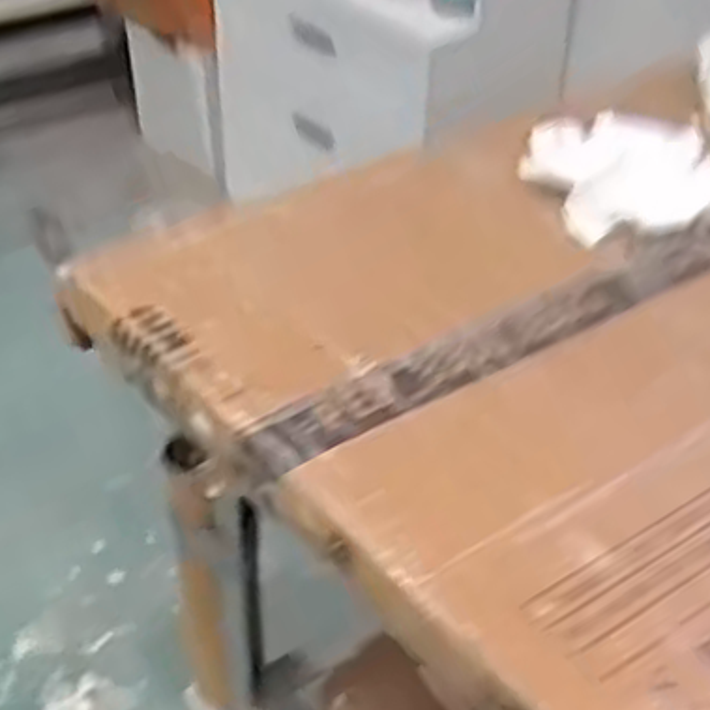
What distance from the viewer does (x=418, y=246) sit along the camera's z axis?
115.0cm

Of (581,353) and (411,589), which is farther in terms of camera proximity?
(581,353)

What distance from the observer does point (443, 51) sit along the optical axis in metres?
1.940

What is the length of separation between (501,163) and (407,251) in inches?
6.14

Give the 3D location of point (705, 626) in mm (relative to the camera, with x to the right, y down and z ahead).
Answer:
(226, 175, 755)

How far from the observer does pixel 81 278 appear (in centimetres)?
105.5

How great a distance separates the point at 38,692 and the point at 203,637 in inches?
16.72

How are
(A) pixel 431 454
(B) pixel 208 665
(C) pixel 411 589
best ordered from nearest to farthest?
1. (C) pixel 411 589
2. (A) pixel 431 454
3. (B) pixel 208 665

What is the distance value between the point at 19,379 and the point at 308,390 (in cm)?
144.4

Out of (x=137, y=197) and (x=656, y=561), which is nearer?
(x=656, y=561)

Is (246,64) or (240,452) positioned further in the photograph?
(246,64)

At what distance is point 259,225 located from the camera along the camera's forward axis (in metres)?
1.111

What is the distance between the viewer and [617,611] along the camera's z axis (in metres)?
0.778

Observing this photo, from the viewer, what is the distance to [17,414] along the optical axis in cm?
225.2

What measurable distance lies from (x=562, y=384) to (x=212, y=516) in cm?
40.8

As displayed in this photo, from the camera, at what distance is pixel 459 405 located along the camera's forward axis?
3.005ft

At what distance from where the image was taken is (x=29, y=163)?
8.342 feet

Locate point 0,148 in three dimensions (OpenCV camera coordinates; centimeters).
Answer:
(-70.2, -40.8, 253.6)

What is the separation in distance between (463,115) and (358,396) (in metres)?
1.168

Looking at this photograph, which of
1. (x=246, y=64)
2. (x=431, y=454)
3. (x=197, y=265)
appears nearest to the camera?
(x=431, y=454)

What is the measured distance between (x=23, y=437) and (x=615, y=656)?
5.495 feet

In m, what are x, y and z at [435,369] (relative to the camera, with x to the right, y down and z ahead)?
(0.065, 0.012, 0.971)

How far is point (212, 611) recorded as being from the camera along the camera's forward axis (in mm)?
1326
